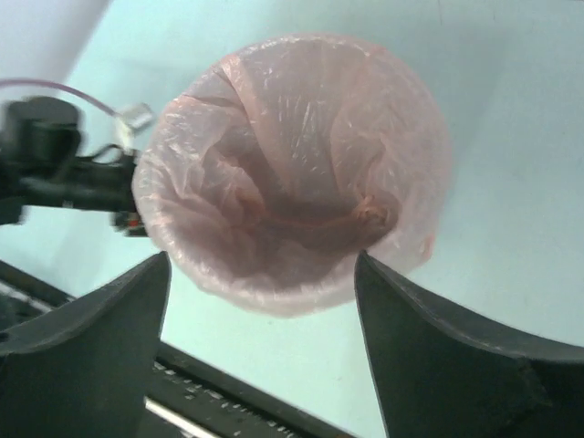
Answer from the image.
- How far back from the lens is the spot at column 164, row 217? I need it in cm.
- approximately 32.4 cm
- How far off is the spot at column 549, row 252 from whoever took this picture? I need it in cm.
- approximately 52.3 cm
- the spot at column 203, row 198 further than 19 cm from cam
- yes
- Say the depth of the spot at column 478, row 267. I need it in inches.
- approximately 21.0 in
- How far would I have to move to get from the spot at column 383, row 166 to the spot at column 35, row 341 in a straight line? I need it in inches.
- approximately 13.1 in
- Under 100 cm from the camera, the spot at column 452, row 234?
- yes
